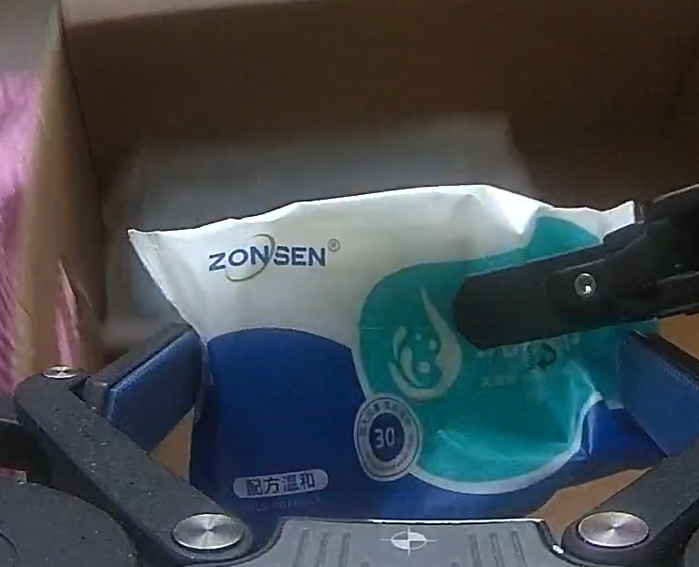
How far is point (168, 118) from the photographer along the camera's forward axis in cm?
31.8

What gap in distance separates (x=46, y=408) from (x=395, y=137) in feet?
0.927

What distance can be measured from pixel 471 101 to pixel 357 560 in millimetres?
330

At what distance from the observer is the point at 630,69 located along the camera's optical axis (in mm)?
367

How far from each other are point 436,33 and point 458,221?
0.682 feet

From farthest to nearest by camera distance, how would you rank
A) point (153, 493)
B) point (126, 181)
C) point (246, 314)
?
point (126, 181)
point (246, 314)
point (153, 493)

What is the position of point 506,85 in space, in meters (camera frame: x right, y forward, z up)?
(0.086, 0.357, 0.108)

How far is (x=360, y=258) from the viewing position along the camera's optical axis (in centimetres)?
14.6

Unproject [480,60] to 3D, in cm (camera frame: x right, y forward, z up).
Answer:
(6.8, 34.0, 11.6)

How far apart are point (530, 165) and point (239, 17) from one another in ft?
0.576

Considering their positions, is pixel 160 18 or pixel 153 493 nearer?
pixel 153 493

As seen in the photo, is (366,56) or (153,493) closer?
(153,493)

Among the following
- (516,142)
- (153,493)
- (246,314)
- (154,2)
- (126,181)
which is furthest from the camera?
(516,142)

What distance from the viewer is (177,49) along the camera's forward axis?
0.292 metres

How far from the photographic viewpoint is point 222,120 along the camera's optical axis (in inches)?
12.86

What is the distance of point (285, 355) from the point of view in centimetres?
14.3

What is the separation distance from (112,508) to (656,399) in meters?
0.091

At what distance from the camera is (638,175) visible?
1.204 ft

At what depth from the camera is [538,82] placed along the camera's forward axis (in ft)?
1.184

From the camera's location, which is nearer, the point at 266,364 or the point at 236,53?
the point at 266,364

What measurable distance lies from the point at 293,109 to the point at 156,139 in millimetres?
70

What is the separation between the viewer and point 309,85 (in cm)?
32.6

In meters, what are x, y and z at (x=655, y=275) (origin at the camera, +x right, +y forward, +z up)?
(0.055, 0.116, 0.000)
